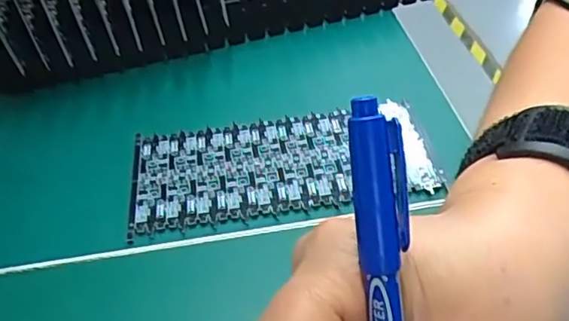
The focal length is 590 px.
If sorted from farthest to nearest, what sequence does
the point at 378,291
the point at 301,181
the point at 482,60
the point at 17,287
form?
the point at 482,60, the point at 301,181, the point at 17,287, the point at 378,291

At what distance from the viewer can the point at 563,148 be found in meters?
0.217

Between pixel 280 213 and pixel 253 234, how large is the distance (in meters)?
0.018

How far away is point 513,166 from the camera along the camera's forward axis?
0.220 meters

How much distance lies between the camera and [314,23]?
43.6cm

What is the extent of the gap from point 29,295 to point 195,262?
0.077m

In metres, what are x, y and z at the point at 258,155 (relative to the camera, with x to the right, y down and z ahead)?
(-0.015, -0.003, 0.328)

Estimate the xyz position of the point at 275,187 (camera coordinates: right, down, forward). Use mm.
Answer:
(-5, 14, 308)

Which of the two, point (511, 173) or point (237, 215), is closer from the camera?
point (511, 173)

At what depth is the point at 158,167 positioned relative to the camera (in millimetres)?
326

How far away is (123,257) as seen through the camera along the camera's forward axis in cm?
28.4

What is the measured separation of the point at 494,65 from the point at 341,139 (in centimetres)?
152.9

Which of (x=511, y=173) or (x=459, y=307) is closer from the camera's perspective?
(x=459, y=307)

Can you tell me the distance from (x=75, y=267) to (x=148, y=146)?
0.288ft

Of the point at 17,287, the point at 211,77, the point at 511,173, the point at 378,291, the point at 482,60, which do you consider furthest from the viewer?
the point at 482,60

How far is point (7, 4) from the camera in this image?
14.35 inches

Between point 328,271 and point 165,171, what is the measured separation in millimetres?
179

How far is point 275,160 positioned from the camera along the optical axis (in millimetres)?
324

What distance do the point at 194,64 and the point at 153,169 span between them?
0.385ft

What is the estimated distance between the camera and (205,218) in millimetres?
296

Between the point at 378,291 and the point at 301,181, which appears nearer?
the point at 378,291

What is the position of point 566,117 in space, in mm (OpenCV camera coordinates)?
(109, -17, 227)

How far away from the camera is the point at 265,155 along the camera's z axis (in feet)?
1.073
